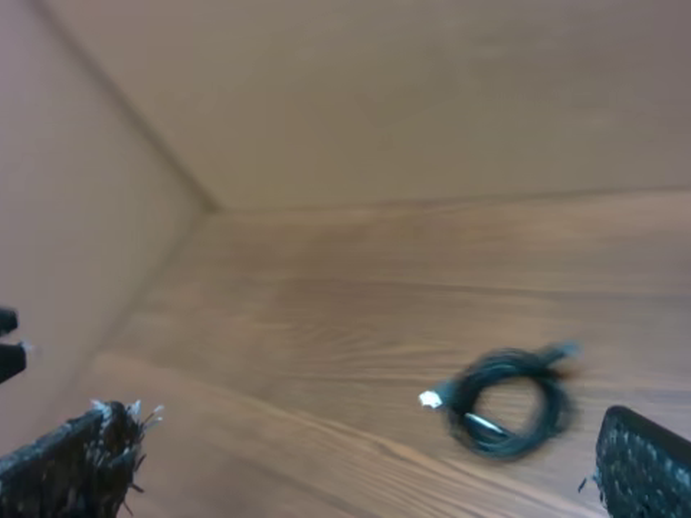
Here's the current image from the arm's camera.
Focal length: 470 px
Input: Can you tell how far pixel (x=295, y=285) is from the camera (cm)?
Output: approx. 77.6 cm
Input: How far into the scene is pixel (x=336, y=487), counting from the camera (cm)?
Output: approx. 50.2 cm
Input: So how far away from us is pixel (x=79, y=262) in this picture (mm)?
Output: approx. 948 mm
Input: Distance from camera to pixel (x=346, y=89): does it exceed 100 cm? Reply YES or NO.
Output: NO
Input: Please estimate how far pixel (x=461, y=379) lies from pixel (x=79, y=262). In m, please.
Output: approx. 0.798 m
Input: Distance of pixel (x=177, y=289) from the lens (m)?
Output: approx. 0.962 m
